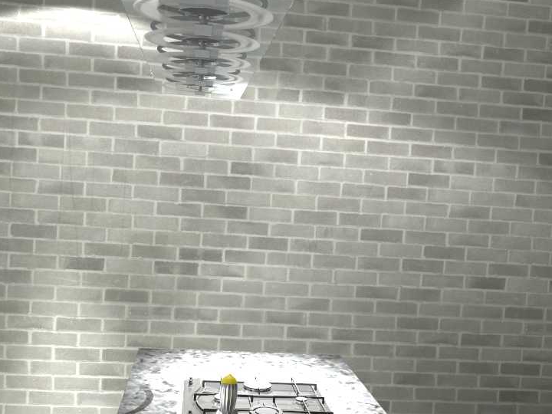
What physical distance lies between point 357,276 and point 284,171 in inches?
30.4

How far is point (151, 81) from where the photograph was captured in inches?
154

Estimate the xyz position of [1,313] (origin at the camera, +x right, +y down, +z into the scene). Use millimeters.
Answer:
(-1575, 612, 3862)

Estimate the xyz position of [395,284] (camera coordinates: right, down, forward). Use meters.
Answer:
(0.73, 0.47, 4.13)

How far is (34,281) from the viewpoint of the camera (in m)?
3.87

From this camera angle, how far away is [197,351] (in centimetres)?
297

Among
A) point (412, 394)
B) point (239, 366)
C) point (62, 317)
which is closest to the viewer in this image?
point (239, 366)

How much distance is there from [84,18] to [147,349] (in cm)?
198

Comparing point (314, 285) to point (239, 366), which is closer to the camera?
point (239, 366)

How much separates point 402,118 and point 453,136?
334 millimetres

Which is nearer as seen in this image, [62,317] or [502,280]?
[62,317]

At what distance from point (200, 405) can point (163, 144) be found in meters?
2.03

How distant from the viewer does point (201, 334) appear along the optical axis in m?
4.00

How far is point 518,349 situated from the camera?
167 inches

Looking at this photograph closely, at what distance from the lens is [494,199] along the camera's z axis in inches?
165

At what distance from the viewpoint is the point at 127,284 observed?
394cm

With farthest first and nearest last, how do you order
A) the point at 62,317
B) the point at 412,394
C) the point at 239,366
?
the point at 412,394, the point at 62,317, the point at 239,366

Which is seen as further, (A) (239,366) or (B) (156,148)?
(B) (156,148)

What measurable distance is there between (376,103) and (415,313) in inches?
50.9

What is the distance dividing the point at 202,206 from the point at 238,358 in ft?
4.20

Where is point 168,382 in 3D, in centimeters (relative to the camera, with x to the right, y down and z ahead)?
(-40, 65, 250)

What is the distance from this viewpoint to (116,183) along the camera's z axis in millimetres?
3908

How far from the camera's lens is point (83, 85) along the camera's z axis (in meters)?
3.86
